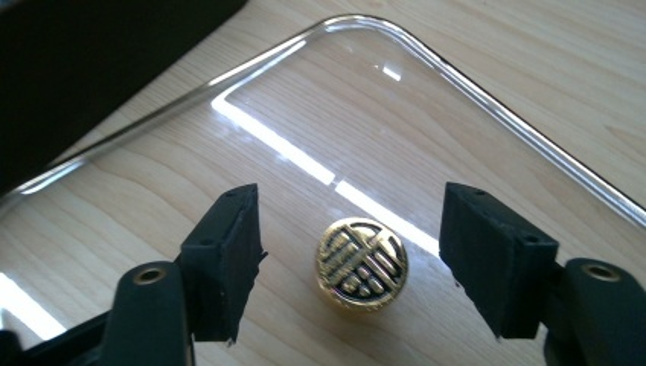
> Let me check the distance from the spot at pixel (x=294, y=203) to the gold knob at (x=363, y=264). Answer in m. A rough figure will do. Answer in a sentence.
Measured point to point, the spot at pixel (x=294, y=203) and the gold knob at (x=363, y=264) are 0.05 meters apart.
> The gold knob at (x=363, y=264) further away than the spot at pixel (x=517, y=32)? Yes or no?
No.
> Distance, the spot at pixel (x=521, y=224) to the spot at pixel (x=317, y=287) (m)? A rough figure will do. Answer in a sentence.
Going straight from the spot at pixel (x=521, y=224) to the spot at pixel (x=317, y=287) covers 0.09 meters.
> Find the distance between the spot at pixel (x=500, y=125) and the camera. Answer in m. A rough figure will do. Answer in a sentence.
Seen from the camera, the spot at pixel (x=500, y=125) lies at a depth of 0.18 meters.
> Relative to the camera, is the spot at pixel (x=282, y=328) nearer than the spot at pixel (x=521, y=224)? Yes or no?
No.
